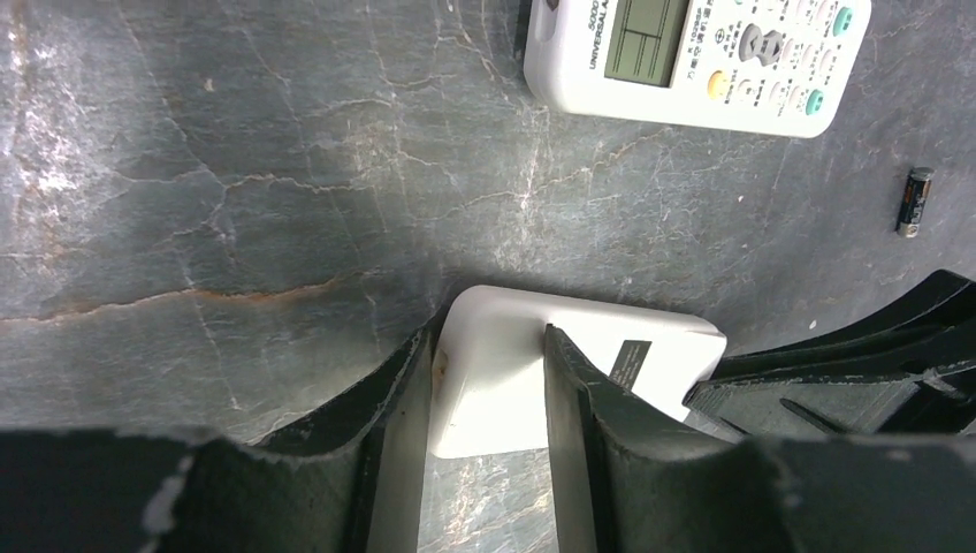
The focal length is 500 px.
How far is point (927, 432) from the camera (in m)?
0.19
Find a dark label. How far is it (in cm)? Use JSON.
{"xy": [635, 348], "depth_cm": 17.8}
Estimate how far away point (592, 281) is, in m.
0.18
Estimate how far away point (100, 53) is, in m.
0.09
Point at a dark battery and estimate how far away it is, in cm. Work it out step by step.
Pixel: (920, 177)
Edges: (905, 237), (923, 167)
Size in the image = sqrt((923 - 905)^2 + (237 - 167)^2) = 72 px
Real size: about 4.2 cm
Depth = focal length * real size / size in the image = 500 * 4.2 / 72 = 29.2 cm
